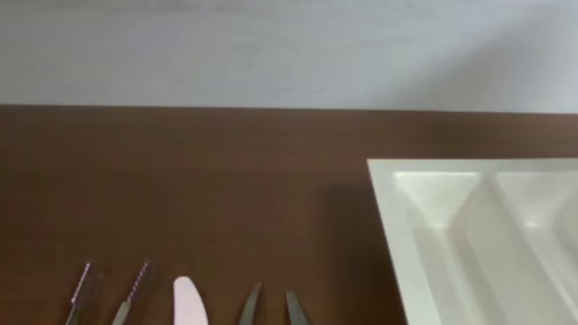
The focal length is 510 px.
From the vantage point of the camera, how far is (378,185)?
38.5 cm

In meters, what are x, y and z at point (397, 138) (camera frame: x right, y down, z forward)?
(0.119, -0.026, 0.558)

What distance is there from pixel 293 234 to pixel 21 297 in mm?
198

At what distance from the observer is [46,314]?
33.3cm

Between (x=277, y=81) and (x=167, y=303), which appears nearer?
(x=167, y=303)

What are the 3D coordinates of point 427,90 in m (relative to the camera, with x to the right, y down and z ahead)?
(0.166, -0.085, 0.610)

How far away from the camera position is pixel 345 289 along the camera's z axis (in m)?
0.35

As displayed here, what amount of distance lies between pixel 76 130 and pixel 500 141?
1.525 feet

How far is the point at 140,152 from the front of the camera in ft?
1.74

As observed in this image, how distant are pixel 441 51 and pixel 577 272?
1.012 feet

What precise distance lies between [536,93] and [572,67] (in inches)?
1.89

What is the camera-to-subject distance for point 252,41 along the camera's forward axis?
0.60 meters

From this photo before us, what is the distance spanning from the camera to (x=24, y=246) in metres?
0.40

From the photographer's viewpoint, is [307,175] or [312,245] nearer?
[312,245]

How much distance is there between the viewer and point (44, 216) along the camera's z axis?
0.43 m

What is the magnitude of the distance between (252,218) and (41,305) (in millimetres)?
167

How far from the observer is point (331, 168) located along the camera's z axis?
1.639 ft

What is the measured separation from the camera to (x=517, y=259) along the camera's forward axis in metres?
0.33

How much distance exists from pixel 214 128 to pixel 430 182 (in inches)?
10.77

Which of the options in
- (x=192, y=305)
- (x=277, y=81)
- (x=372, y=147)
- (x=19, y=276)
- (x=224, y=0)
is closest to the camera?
(x=192, y=305)

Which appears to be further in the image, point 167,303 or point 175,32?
point 175,32

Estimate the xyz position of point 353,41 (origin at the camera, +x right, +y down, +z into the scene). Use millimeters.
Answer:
(74, -136, 590)

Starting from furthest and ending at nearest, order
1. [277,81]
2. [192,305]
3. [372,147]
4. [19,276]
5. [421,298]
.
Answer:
[277,81] > [372,147] > [19,276] > [192,305] > [421,298]
